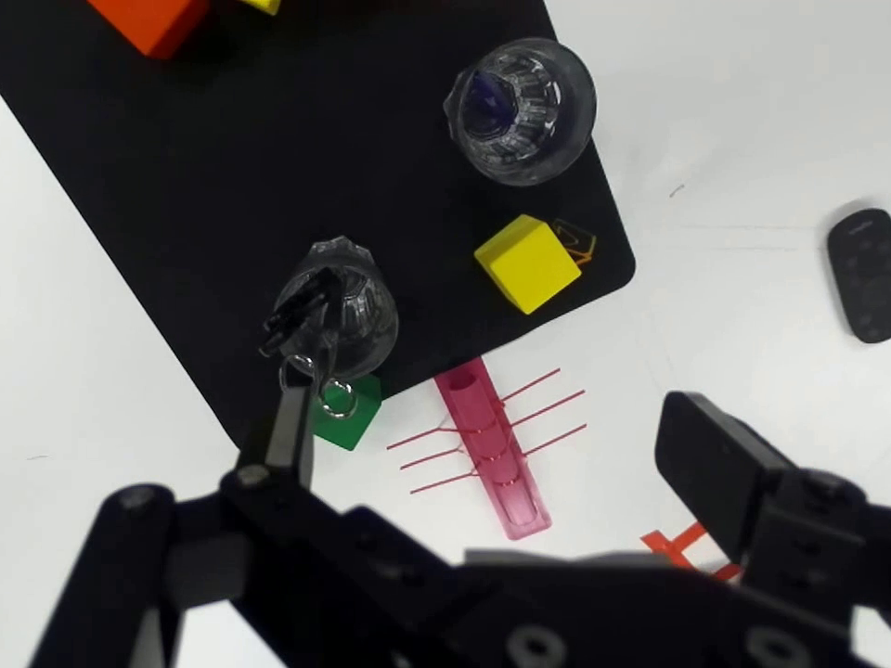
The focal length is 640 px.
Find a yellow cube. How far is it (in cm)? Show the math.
Location: (532, 269)
Endpoints: (502, 230), (553, 296)
Span in pixels = √((553 - 502)² + (296 - 230)²) = 83 px
Real span ≈ 6.3 cm
Depth = focal length · real span / span in pixels = 640 · 6.3 / 83 = 48.6 cm
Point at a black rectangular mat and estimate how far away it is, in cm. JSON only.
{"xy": [257, 175], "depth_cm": 48.0}
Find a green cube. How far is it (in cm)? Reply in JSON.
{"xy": [355, 428], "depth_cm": 49.7}
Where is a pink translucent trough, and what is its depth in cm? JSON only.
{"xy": [493, 464], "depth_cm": 54.9}
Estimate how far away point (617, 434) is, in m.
0.571
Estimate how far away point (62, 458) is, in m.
0.566
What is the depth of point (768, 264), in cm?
51.6
